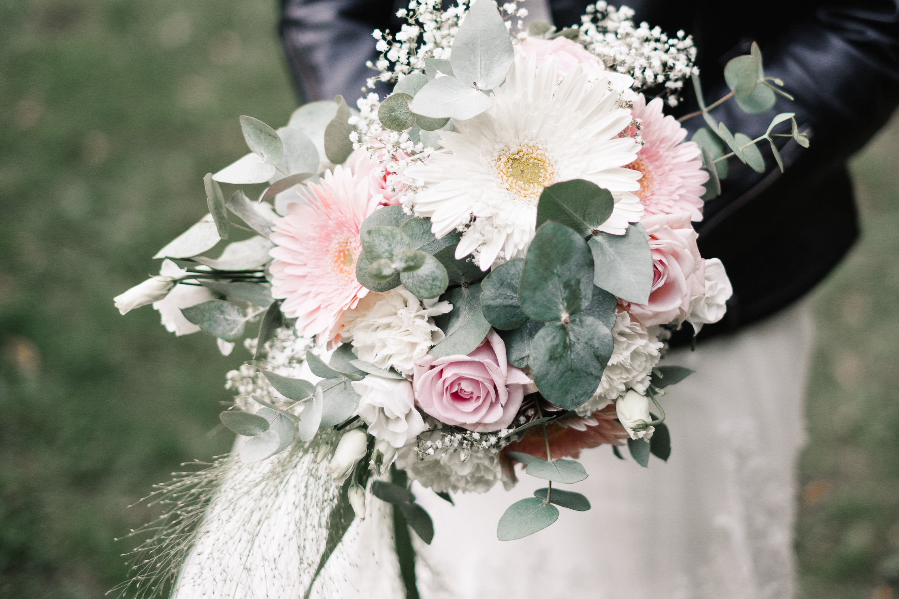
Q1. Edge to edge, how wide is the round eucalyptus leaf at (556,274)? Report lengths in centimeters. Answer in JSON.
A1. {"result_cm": 4.2}

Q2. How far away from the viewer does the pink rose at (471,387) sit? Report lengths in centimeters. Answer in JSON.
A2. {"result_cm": 42.4}

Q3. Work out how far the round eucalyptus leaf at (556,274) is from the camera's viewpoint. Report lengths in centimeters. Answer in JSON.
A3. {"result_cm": 40.3}

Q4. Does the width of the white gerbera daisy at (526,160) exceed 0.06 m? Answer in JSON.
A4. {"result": true}

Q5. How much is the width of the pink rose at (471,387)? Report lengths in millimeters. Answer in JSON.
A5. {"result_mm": 52}

